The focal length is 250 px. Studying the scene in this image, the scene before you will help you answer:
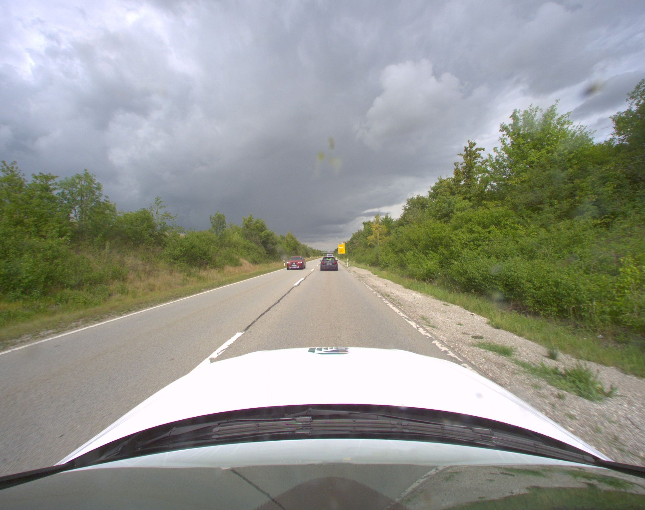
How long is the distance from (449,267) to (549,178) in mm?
4862

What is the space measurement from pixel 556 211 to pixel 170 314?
41.9ft

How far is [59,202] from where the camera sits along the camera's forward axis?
41.7 ft

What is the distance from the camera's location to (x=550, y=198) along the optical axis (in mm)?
9222

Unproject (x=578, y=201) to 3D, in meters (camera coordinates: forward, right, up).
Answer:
(7.86, 8.22, 1.68)

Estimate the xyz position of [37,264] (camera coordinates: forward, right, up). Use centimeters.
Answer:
(819, -930, -30)

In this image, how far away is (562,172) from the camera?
9490mm

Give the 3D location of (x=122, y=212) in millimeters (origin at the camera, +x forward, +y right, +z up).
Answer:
(17608, -14137, 2961)

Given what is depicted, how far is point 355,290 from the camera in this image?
10276mm

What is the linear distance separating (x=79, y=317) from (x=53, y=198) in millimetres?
9511

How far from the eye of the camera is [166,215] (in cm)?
1884

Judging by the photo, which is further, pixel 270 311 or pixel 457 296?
pixel 457 296

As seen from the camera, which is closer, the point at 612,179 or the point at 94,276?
the point at 612,179

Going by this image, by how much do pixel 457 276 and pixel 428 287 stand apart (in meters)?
1.29

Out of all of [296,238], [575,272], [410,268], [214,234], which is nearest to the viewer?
[575,272]

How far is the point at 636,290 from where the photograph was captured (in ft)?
15.6

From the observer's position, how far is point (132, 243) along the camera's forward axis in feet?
53.5

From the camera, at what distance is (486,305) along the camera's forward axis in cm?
739

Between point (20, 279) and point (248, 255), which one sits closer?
point (20, 279)

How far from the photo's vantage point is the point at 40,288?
318 inches

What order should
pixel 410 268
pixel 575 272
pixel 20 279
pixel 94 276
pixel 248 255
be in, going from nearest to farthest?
pixel 575 272, pixel 20 279, pixel 94 276, pixel 410 268, pixel 248 255

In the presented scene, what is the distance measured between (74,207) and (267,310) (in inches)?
513

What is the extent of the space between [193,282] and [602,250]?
17.6 meters
